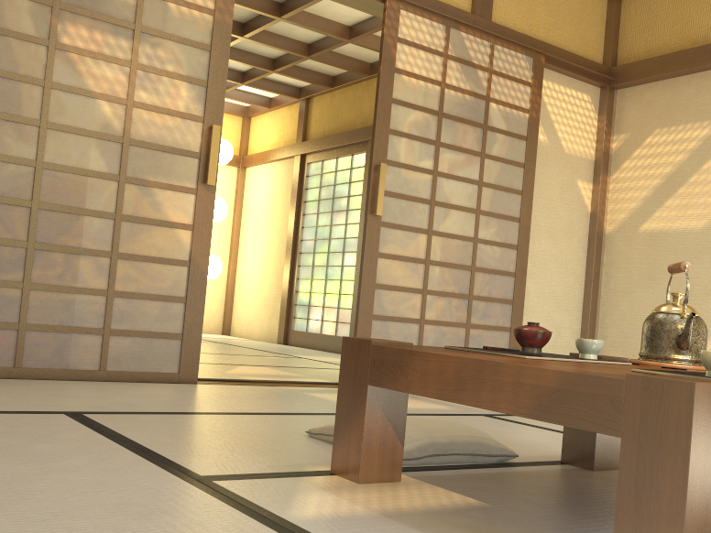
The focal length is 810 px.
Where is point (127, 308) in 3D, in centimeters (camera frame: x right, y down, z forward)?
(-108, 20, 386)

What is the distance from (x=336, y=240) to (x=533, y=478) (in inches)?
263

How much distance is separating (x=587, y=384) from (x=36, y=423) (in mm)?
1706

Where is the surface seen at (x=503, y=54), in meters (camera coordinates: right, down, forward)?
(0.95, -1.36, 5.25)

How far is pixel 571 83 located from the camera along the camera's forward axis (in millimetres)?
5761

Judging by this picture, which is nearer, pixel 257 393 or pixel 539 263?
pixel 257 393

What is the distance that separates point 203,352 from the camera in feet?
21.7

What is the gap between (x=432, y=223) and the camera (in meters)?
4.91

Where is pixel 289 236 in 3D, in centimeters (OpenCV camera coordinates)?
(-77, -35, 953)

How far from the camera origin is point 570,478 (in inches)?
89.9

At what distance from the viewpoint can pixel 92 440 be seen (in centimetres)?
223

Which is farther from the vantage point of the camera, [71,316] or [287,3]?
[287,3]

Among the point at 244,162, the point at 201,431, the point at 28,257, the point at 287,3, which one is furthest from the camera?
the point at 244,162

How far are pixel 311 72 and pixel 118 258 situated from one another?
5.53m

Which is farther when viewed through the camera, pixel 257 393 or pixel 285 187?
pixel 285 187

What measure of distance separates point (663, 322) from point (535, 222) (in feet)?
11.2

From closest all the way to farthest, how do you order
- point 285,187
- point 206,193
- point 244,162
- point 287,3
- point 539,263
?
point 206,193 → point 539,263 → point 287,3 → point 285,187 → point 244,162

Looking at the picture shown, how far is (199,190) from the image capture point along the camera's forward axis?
406 centimetres

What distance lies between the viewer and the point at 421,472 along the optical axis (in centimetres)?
218

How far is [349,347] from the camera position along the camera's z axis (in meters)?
2.05

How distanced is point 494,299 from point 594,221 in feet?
3.87

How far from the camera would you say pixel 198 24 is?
4.07m

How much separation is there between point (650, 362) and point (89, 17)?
2.92m
